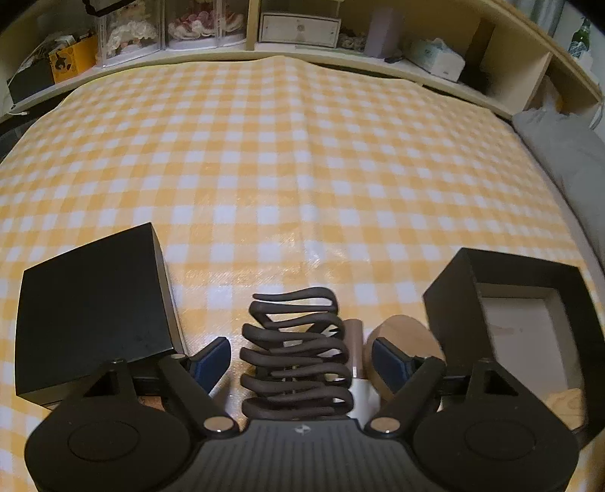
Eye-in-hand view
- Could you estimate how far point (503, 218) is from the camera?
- 30.2 centimeters
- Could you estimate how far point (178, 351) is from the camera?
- 13.3 centimeters
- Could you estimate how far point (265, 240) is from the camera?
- 23.5 centimeters
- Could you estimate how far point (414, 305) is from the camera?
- 22.6 centimeters
